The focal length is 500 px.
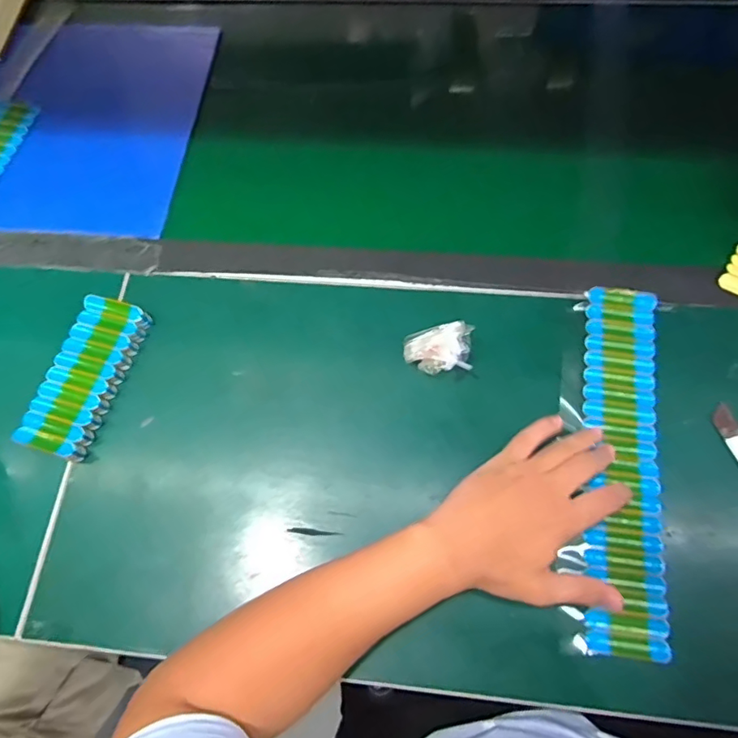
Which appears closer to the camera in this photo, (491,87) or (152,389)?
(152,389)

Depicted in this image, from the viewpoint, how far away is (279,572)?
412mm

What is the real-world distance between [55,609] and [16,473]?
145mm

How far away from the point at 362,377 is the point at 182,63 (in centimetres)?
49.4

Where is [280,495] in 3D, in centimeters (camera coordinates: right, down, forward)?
(-7.8, 11.2, 44.3)

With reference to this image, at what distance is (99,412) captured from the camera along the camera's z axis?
1.539 ft

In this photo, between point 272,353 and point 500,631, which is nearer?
point 500,631

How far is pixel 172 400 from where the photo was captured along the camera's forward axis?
484 mm

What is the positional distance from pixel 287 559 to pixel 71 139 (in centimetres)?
56.3

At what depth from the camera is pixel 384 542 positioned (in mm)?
376

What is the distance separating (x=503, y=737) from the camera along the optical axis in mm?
427

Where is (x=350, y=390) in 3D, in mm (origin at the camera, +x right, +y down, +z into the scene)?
(-17, 20, 475)

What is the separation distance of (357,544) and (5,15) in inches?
32.80

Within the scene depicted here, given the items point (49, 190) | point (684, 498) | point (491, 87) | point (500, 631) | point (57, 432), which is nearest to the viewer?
point (500, 631)

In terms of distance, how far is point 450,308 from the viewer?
1.626 ft

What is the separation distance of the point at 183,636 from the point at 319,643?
0.125 metres

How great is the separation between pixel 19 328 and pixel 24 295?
3.7 cm

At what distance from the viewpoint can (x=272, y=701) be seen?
33.3cm

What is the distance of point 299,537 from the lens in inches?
16.72

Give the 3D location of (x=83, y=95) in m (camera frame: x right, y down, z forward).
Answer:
(-0.360, -0.345, 0.634)

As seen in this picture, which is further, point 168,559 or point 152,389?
point 152,389

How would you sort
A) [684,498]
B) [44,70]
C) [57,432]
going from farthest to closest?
1. [44,70]
2. [684,498]
3. [57,432]

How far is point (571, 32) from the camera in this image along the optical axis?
0.737 m
